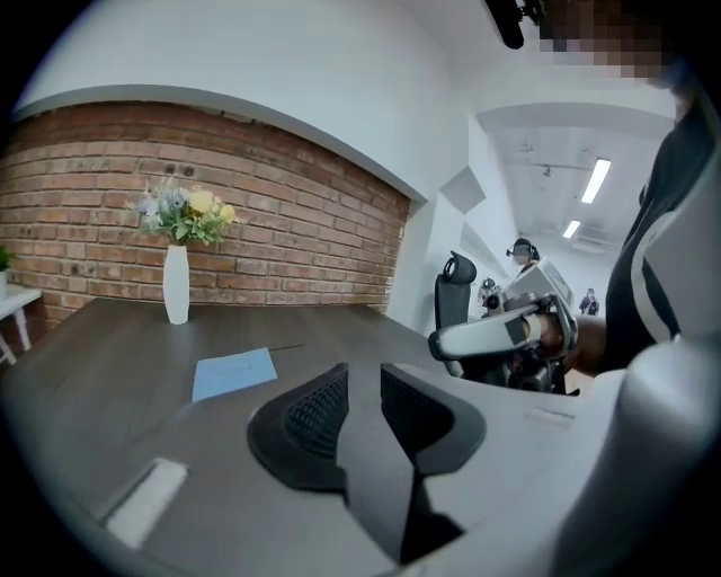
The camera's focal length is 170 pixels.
Can you tell how far the point at (x=397, y=339) is from the camera (millimeters)? No need to be exact. Reply in plain English.

That's 570 millimeters.

What is the distance between the camera and the point at (x=335, y=316) (millimeters)? No need to be exact. Reply in plain English.

About 667 millimeters.

depth check: the notebook at (x=233, y=373) beyond the point at (x=393, y=240)?

No

Which has the larger depth value, the point at (x=346, y=313) or the point at (x=303, y=363)? Reply in plain English.

The point at (x=346, y=313).

Say the depth of the point at (x=232, y=407). Measure in millimeters. No need to be exact. Reply in plain English.

That's 191 millimeters.

Report the depth value at the point at (x=414, y=240). Measure in millimeters. No need to be exact. Reply in plain English.

The point at (x=414, y=240) sits about 936 millimeters away.

Tell me the distance between the point at (x=346, y=313) and the point at (x=335, y=316). Measure in millimeters. No need to be exact. Reply in plain English.

Close to 69 millimeters.

